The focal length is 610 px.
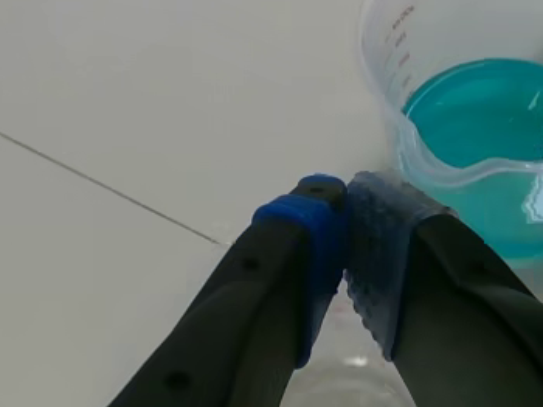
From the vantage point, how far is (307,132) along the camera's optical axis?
0.276 meters

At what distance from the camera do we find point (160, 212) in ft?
0.902

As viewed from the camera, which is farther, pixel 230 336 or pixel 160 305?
pixel 160 305

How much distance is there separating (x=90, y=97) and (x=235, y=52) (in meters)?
0.078

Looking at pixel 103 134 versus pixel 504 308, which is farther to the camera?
pixel 103 134

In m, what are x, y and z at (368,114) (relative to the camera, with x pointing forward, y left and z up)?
(0.273, -0.044, 0.040)

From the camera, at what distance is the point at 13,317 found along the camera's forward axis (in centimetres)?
27.0

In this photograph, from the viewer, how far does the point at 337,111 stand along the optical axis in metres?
0.277

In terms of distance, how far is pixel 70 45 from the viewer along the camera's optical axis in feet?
1.098

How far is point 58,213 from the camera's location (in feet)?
0.944

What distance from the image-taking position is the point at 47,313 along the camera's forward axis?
0.873ft

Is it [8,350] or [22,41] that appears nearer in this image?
[8,350]

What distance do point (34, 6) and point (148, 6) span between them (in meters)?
0.073

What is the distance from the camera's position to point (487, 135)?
23.9 centimetres

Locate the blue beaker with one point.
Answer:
[534, 107]

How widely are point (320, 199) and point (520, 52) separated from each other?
6.31 inches

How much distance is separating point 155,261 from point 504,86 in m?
0.161

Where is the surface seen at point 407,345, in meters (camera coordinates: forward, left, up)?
(0.109, -0.024, -0.025)
